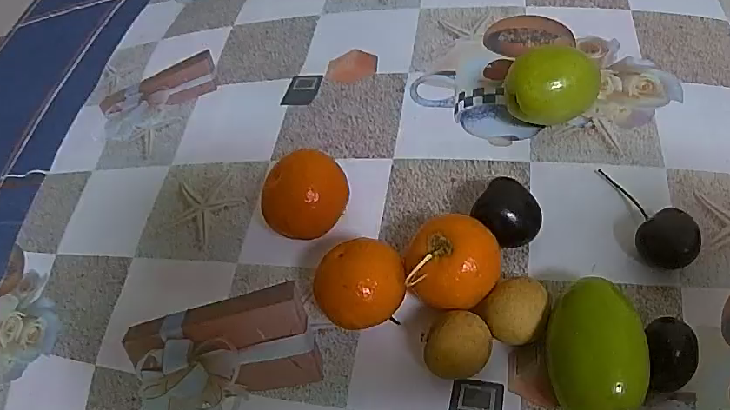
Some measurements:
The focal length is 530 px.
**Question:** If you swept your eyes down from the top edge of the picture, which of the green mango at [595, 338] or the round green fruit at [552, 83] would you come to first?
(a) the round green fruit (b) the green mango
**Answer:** a

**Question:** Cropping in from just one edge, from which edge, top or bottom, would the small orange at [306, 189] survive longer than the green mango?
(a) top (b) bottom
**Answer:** b

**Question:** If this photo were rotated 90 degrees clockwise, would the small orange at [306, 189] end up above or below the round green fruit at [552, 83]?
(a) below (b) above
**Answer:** b

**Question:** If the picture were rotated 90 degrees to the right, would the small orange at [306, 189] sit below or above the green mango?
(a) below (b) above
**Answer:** b

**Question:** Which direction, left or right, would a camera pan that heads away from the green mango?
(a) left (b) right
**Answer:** a

